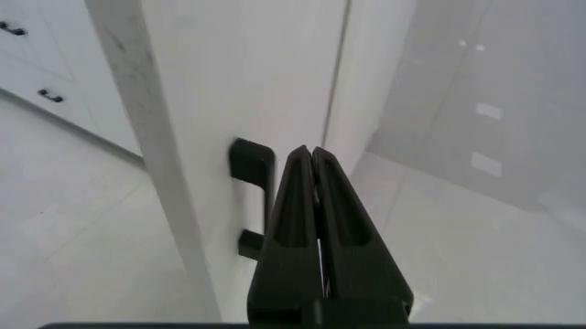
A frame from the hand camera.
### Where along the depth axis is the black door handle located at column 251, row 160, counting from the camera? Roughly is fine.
14 centimeters

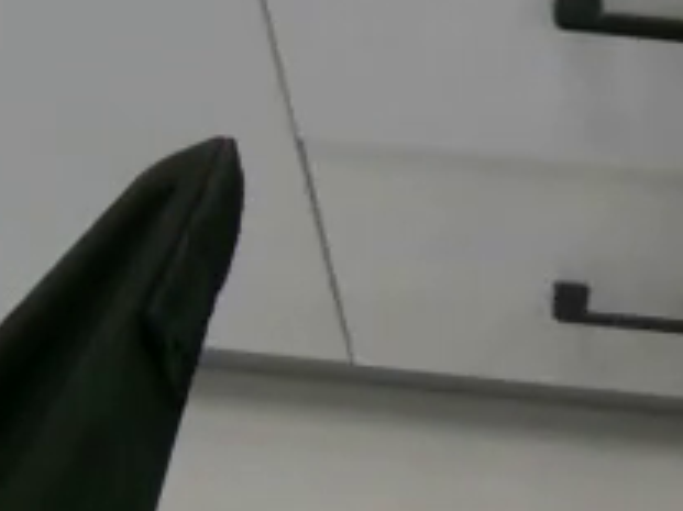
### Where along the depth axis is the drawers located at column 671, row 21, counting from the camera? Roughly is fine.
42 centimeters

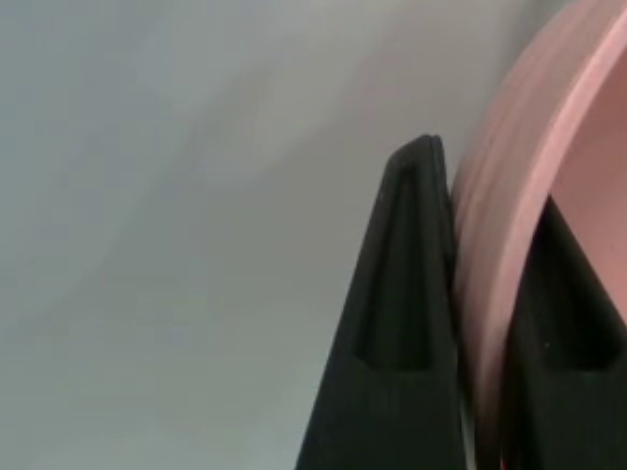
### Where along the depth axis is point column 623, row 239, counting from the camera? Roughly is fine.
15 centimeters

